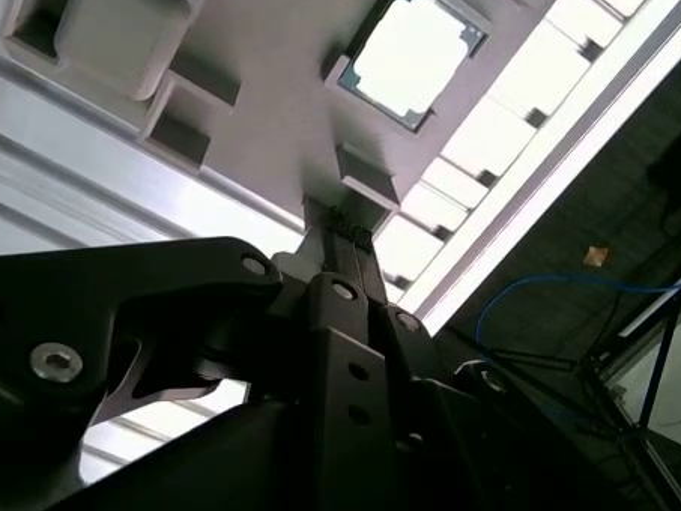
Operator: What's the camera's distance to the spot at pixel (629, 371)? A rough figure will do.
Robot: 1.32 m
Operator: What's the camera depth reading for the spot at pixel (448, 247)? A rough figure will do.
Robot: 0.36 m
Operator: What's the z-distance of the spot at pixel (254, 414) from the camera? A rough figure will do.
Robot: 0.09 m
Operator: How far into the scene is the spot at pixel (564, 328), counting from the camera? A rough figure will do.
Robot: 1.43 m
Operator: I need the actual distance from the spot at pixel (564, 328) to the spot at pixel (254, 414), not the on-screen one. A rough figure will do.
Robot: 1.45 m
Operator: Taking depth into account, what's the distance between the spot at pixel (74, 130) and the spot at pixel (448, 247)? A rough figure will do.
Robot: 0.22 m
